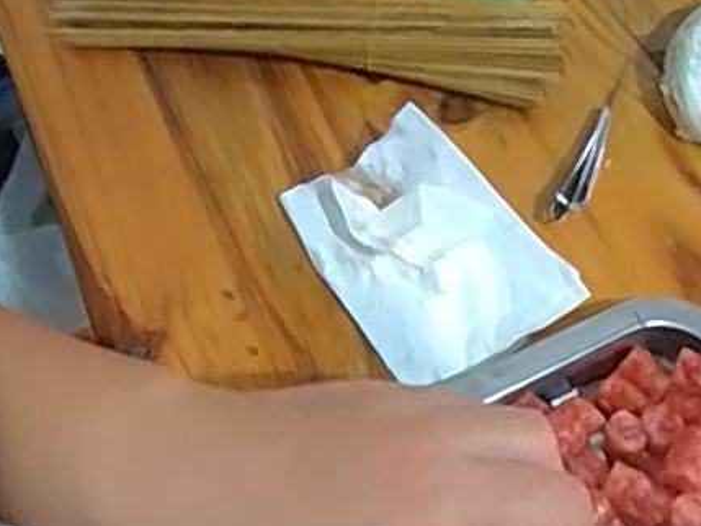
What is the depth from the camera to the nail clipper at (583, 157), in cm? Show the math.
Edge pixels: (611, 107), (549, 218)
Real size across the line of sight ≈ 5.7 cm
Apparent size = √((611 − 549)² + (218 − 107)²) = 127 px
Focal length ≈ 910 px
Depth = focal length × real size / apparent size = 910 × 5.7 / 127 = 40.8 cm
